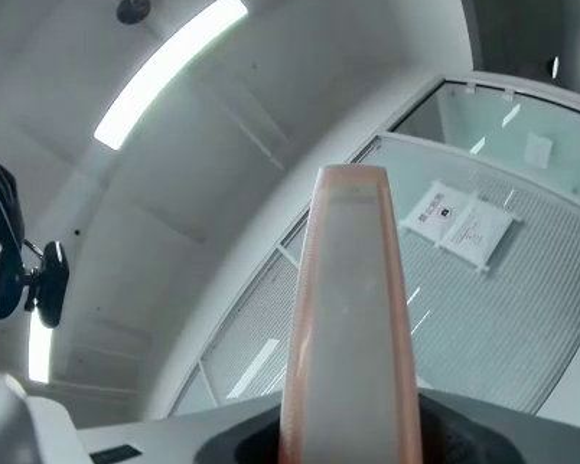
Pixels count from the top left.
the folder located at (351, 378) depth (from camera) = 6.4 cm
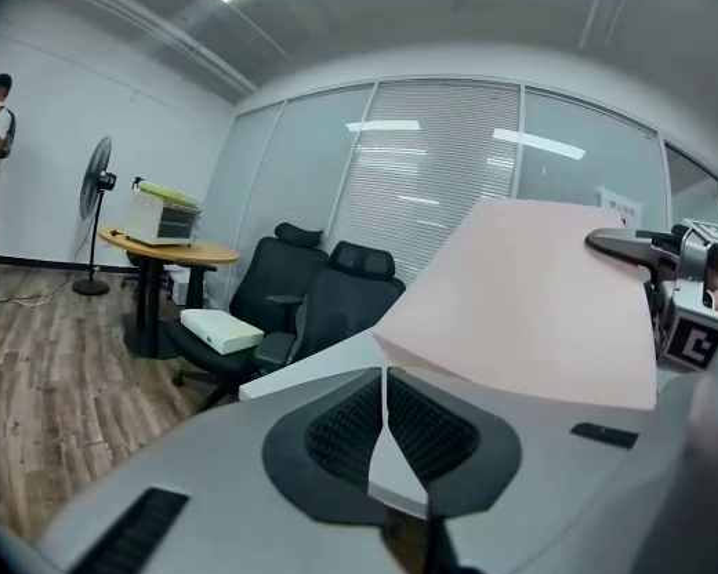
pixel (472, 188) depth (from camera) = 97.7 cm
